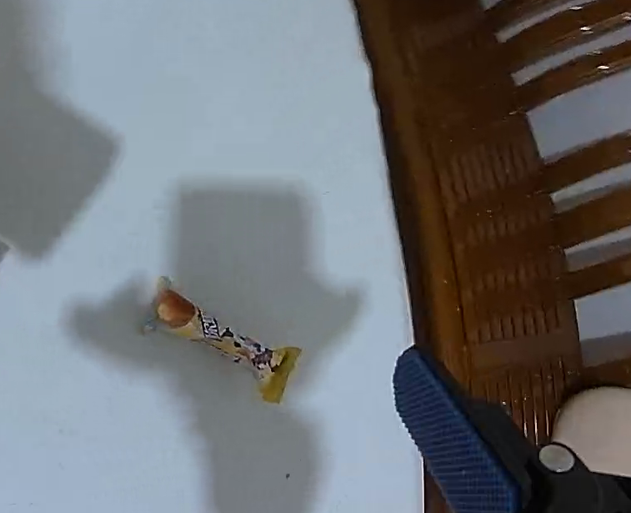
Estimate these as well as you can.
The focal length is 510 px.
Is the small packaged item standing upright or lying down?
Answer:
Lying down.
What's the z-distance of pixel (122, 13) from the camera in cm?
Answer:
Close to 35.7cm.
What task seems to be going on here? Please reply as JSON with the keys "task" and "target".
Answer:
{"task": "probably picking up an item with a gripper", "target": "small wrapped item on the white surface"}
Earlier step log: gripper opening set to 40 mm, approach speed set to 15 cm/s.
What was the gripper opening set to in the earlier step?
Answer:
The gripper opening was set to 40 mm.
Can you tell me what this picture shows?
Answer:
A small, colourful packaged item lies on a white surface beside brown slatted furniture, with a blue-padded gripper finger at the lower right.
Would you say pixel (591, 452) or the wrapper at (221, 339) is farther from the camera?
Answer:
Pixel (591, 452) is the more distant one.
